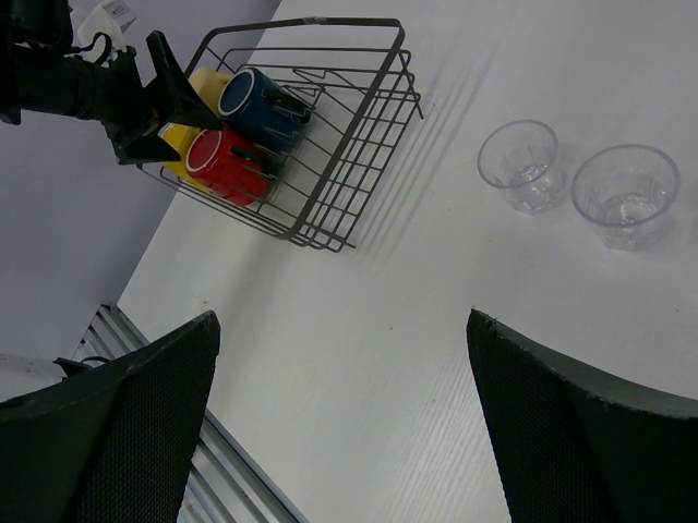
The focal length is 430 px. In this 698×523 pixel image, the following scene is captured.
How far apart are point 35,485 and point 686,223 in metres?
0.40

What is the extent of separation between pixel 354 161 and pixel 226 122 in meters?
0.18

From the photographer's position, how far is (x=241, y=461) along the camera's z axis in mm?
489

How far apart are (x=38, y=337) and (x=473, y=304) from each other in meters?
0.76

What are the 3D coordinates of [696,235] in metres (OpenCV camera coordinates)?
(0.260, -0.020, 0.314)

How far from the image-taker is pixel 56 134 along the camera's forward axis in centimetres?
67.3

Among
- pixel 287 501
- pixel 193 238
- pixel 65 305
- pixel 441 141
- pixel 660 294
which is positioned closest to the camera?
pixel 660 294

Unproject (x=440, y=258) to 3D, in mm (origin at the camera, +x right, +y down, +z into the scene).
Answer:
(93, -4, 429)

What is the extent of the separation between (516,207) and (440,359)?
0.16 metres

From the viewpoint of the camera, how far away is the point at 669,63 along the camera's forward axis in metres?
0.37

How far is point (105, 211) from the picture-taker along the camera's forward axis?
0.76 metres

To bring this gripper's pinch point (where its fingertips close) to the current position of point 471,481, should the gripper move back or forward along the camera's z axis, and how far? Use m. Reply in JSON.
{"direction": "forward", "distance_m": 0.196}

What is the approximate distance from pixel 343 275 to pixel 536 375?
0.40 metres

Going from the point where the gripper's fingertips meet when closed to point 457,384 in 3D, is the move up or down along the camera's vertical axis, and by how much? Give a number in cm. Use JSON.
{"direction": "down", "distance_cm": 8.7}

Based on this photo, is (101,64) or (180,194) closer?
(101,64)

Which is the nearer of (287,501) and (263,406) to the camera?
(287,501)

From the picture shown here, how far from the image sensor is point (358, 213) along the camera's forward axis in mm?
510

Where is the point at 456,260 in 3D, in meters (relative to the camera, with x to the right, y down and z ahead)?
(0.107, -0.002, 0.418)

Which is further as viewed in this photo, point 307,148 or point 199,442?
point 307,148

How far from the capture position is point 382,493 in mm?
384

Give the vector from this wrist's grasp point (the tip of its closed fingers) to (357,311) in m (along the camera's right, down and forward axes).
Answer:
(0.013, 0.032, 0.317)

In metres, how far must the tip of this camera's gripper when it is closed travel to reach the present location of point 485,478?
0.27

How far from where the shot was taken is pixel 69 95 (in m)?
0.41

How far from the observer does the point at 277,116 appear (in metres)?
0.56

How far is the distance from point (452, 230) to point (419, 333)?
110mm

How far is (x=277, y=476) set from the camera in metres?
0.45

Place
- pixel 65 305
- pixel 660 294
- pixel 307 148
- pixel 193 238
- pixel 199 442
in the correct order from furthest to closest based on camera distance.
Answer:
pixel 65 305, pixel 193 238, pixel 307 148, pixel 199 442, pixel 660 294
